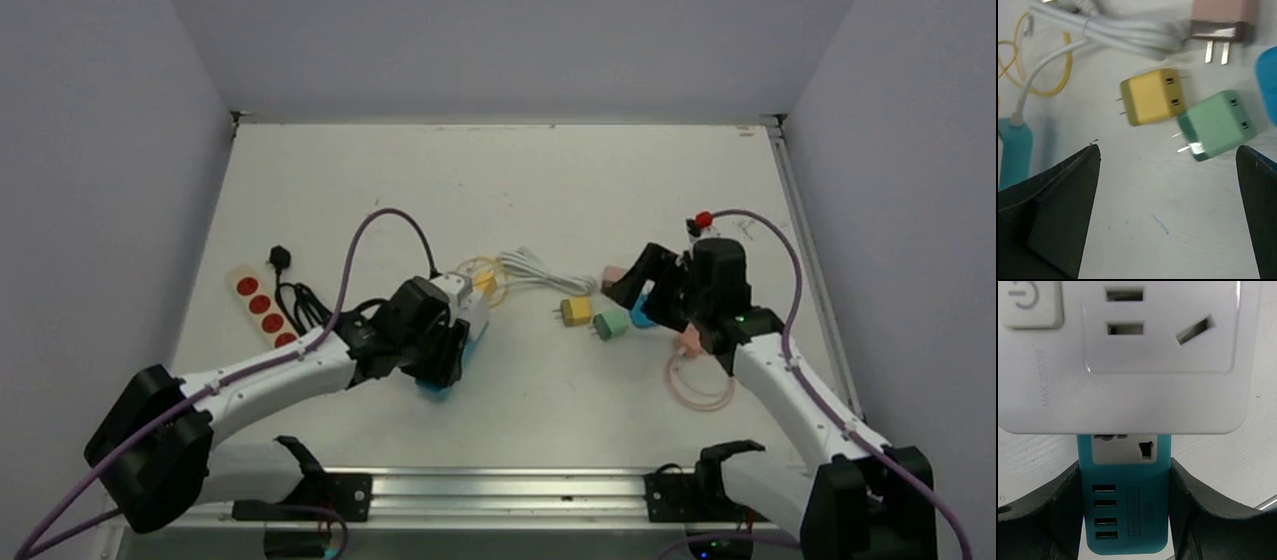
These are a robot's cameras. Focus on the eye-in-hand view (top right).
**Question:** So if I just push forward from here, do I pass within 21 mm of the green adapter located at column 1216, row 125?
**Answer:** No.

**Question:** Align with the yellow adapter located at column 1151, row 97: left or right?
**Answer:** Left.

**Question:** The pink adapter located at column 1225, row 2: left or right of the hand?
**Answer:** Right.

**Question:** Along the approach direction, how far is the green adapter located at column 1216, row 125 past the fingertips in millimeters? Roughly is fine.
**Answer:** 47 mm.

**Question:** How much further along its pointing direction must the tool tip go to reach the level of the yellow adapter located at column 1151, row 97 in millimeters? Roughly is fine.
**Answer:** 82 mm.

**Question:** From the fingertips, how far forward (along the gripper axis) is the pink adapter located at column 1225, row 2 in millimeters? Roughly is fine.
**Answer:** 101 mm.

